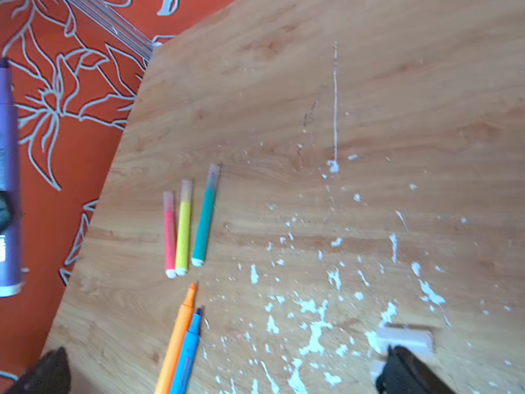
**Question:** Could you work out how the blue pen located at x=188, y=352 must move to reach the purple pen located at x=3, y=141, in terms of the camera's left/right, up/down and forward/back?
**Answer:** left: 7.8 cm, up: 21.1 cm, back: 20.5 cm

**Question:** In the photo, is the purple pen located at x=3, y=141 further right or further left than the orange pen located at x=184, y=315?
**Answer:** left

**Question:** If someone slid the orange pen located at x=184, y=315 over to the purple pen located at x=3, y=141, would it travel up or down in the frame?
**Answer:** up

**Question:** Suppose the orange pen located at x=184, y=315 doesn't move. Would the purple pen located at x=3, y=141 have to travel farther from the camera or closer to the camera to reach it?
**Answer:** farther

